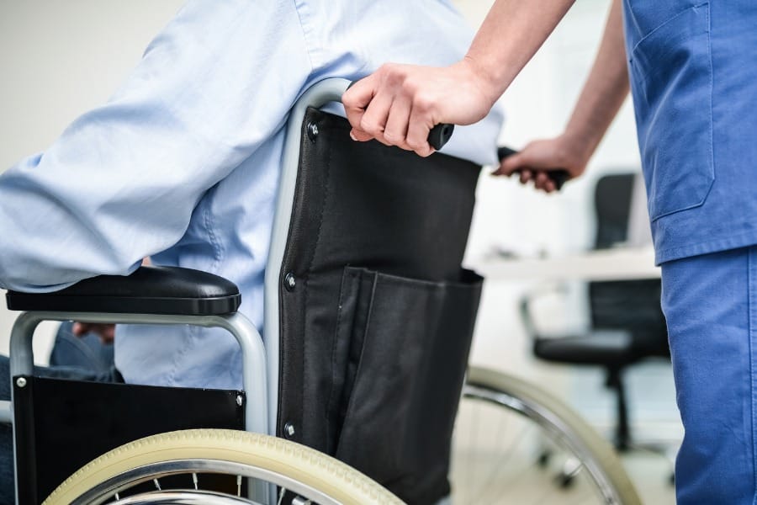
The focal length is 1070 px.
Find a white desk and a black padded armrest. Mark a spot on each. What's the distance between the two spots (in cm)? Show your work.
White desk: at (574, 266), depth ≈ 282.7 cm
Black padded armrest: at (139, 294), depth ≈ 114.0 cm
Offset across the image ≈ 77.4 cm
Depth offset = 282.7 − 114.0 = 168.7 cm
Straight-line distance = √(offset across the image² + depth offset²) = √(77.4² + 168.7²) = 185.6 cm
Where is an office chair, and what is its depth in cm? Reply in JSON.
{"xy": [611, 310], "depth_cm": 374.5}
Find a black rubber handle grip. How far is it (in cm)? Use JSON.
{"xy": [435, 132], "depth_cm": 108.3}
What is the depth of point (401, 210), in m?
1.296
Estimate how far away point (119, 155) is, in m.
1.137
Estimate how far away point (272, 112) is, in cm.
115.7
